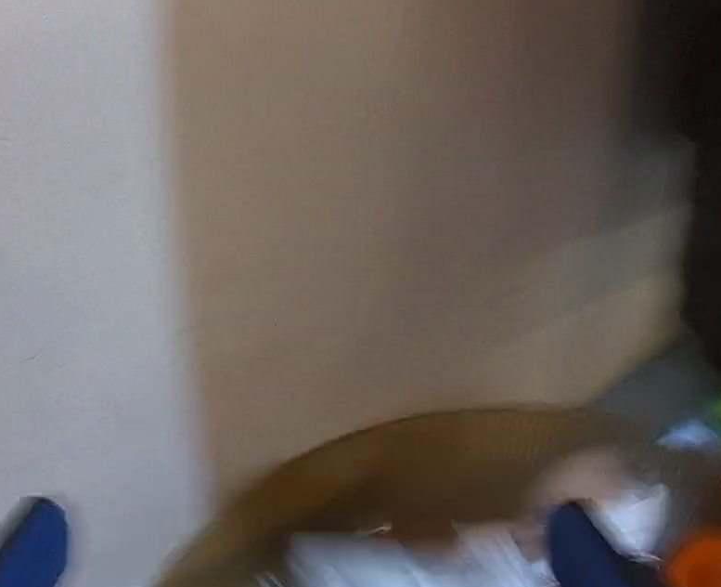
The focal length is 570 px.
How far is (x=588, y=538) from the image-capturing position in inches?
3.39

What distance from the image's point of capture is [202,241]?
13.9 cm

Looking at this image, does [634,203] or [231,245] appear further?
[634,203]

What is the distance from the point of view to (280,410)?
18.4 cm

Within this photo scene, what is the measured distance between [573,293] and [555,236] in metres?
0.045

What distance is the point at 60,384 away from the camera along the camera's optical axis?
131 millimetres

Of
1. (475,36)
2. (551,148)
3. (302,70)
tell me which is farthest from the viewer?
(551,148)

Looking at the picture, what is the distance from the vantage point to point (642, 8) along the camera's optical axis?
203 millimetres

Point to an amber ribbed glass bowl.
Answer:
(403, 437)

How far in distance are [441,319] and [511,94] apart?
0.282 feet

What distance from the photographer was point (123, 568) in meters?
0.172

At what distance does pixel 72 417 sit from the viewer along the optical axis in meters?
0.137

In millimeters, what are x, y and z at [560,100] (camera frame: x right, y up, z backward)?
(76, 73, -199)

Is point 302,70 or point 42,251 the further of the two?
point 302,70

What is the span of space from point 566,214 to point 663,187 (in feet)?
0.307

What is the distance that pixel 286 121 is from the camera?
13.9 centimetres

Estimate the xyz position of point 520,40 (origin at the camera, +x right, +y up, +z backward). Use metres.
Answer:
(0.055, 0.085, -0.173)

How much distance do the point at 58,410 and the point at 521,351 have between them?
20.0cm
